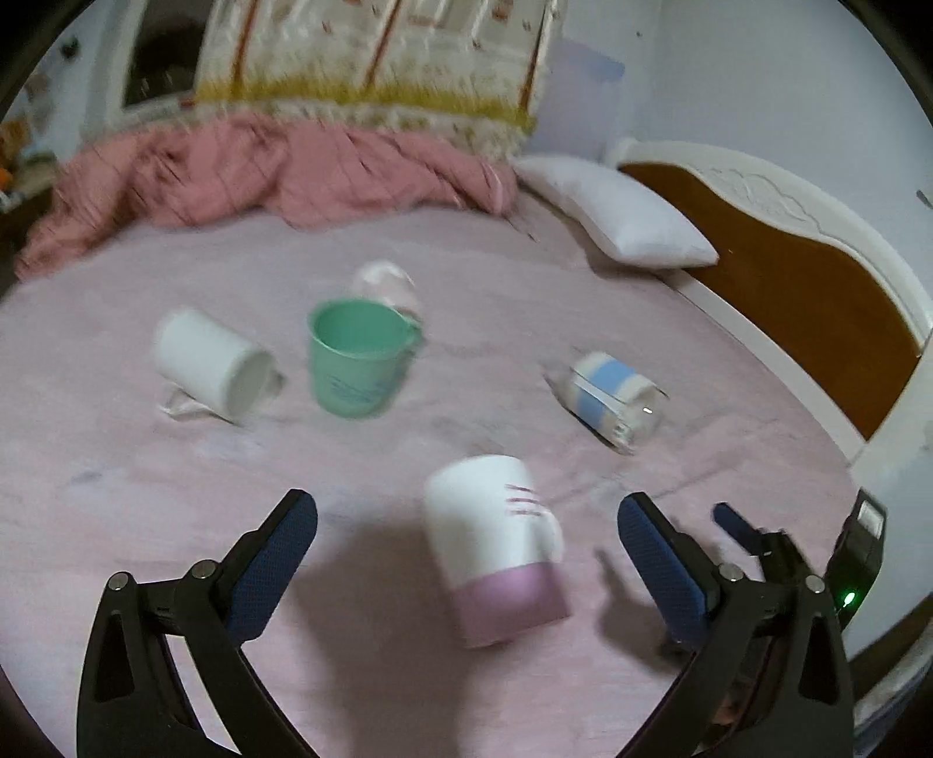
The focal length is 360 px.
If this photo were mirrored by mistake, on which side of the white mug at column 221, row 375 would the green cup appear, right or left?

Left

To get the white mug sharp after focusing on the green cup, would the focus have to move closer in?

Yes

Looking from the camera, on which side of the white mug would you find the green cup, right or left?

Right

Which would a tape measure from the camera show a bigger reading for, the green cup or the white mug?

The green cup

